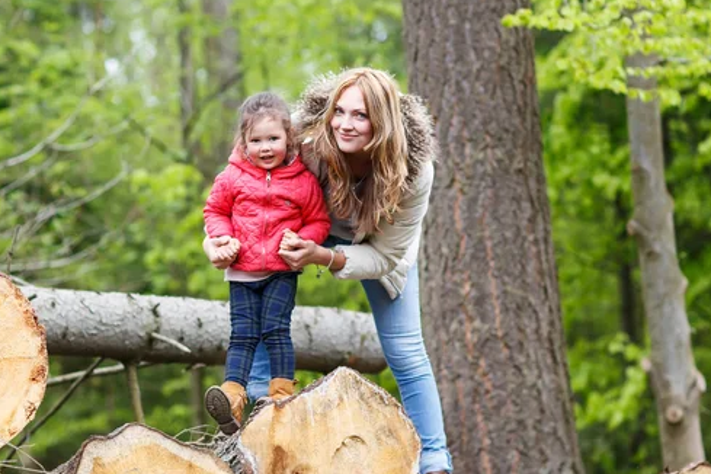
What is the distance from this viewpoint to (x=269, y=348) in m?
7.63

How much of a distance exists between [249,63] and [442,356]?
50.4 ft

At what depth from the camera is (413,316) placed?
822cm

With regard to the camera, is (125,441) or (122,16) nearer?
(125,441)

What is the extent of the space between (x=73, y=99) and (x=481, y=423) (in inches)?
607

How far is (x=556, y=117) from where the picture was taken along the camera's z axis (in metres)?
22.3

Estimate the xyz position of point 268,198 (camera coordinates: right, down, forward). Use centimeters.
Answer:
(-31, -14, 741)

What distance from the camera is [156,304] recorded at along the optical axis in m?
11.6

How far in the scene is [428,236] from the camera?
1219 cm

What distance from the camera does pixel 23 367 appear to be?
6.77 metres

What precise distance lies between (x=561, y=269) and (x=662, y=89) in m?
11.7

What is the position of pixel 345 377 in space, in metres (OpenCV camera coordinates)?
(-0.03, 0.45, 6.78)

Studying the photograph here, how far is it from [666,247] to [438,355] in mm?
4138

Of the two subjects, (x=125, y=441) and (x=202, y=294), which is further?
(x=202, y=294)

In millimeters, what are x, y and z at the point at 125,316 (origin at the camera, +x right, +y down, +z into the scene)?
(-1223, 422, 11255)

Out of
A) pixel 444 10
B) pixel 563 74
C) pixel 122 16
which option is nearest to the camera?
pixel 444 10

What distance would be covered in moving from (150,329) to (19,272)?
7411mm

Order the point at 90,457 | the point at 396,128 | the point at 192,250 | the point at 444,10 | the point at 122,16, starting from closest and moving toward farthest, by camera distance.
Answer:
the point at 90,457
the point at 396,128
the point at 444,10
the point at 192,250
the point at 122,16

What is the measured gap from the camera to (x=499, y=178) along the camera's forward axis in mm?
11959

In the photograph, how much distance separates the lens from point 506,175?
12.0 meters

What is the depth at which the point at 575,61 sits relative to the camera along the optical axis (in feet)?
41.5

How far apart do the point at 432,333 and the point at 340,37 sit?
46.8 feet

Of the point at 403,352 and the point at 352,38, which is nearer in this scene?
the point at 403,352
